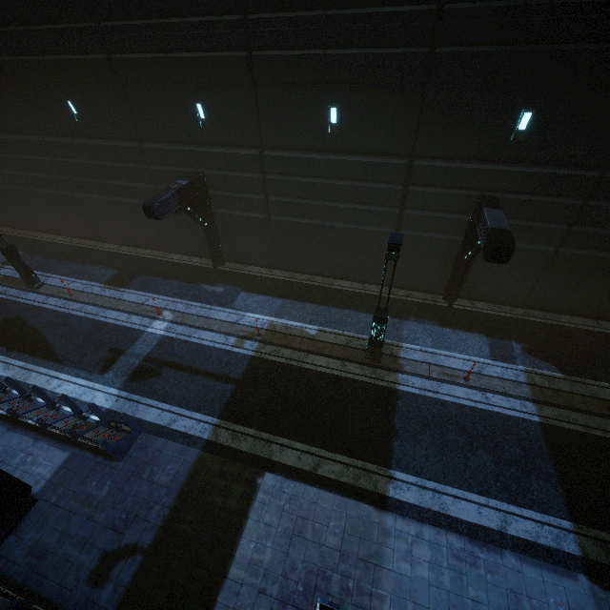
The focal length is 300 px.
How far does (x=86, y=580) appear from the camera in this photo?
23.8 feet

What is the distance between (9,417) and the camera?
9945 mm

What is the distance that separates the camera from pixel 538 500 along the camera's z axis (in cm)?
822

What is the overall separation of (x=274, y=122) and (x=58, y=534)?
14.6 metres

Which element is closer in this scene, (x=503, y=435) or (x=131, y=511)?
(x=131, y=511)

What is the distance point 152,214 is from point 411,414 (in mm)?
11863

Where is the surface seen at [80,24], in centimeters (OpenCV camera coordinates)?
(-845, -1056, 1148)

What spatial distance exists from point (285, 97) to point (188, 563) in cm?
1459

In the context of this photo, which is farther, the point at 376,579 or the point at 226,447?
the point at 226,447

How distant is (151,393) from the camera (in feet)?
36.2

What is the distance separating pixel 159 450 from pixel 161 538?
7.76ft

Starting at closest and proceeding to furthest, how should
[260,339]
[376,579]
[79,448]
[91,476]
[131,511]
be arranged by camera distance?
[376,579], [131,511], [91,476], [79,448], [260,339]

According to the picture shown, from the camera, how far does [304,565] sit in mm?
7359

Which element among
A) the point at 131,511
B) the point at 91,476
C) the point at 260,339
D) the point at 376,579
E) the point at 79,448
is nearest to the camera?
the point at 376,579

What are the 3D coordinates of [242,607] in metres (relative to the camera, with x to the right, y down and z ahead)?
(-1.40, 6.80, 6.85)

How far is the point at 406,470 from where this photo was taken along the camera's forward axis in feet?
29.1

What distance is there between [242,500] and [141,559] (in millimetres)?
2629

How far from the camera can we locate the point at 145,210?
38.1ft

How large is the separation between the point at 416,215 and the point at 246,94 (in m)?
8.08

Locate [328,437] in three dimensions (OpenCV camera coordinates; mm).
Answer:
(739, 4206, 9648)

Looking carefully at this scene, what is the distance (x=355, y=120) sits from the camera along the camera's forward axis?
11039 millimetres

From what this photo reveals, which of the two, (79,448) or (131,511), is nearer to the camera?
(131,511)

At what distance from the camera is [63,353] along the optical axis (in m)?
12.6
